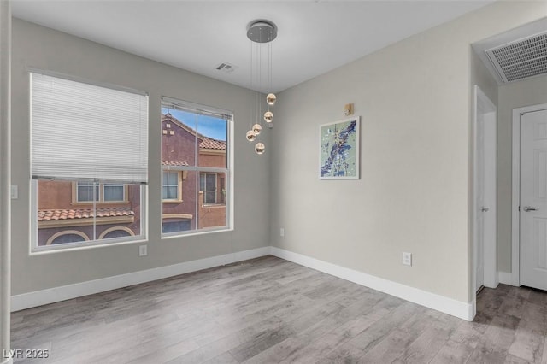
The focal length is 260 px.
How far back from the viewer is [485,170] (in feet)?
11.0

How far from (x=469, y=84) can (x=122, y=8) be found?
333 cm

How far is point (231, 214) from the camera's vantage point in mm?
4285

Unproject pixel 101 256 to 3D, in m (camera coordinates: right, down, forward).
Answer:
(-1.99, 0.86, 3.04)

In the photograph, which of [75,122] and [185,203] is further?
[185,203]

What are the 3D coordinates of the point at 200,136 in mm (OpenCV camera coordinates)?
(-1108, -693, 3990)

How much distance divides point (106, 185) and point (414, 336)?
11.7 ft

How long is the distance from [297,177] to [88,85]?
118 inches

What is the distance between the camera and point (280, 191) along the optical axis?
458cm

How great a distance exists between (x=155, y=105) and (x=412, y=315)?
12.5ft

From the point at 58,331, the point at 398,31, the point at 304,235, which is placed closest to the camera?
the point at 58,331

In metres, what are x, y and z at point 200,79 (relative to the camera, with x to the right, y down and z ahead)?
(-1.08, -1.52, 3.88)

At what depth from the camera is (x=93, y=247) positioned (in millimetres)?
3006

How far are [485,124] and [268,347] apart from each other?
11.9ft

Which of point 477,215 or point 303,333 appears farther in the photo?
point 477,215

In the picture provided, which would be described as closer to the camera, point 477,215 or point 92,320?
point 92,320

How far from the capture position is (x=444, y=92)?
2.63 m

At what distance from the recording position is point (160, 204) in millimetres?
3512

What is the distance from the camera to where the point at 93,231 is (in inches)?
122

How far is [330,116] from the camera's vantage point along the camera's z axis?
3754 mm

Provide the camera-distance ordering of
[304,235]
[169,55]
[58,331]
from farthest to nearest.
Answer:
[304,235] > [169,55] > [58,331]

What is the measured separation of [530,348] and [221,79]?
176 inches

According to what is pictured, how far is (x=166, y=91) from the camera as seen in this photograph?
3553 mm
